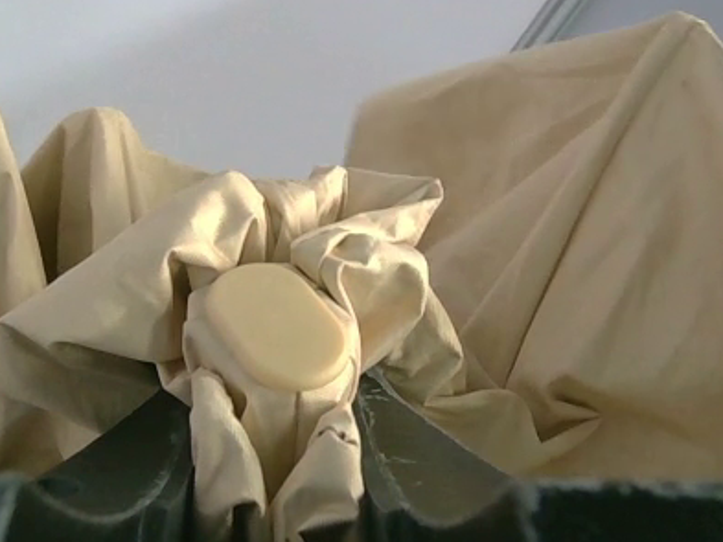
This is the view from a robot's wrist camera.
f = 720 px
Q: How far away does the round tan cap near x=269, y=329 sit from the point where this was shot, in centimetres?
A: 10.4cm
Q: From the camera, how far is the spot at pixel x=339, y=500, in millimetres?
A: 85mm
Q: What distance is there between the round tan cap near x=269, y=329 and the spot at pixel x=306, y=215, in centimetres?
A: 3.2cm
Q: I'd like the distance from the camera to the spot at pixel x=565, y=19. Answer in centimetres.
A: 94.3cm
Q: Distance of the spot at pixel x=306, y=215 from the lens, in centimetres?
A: 13.1cm
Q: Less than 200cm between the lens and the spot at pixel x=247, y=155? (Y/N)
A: Y
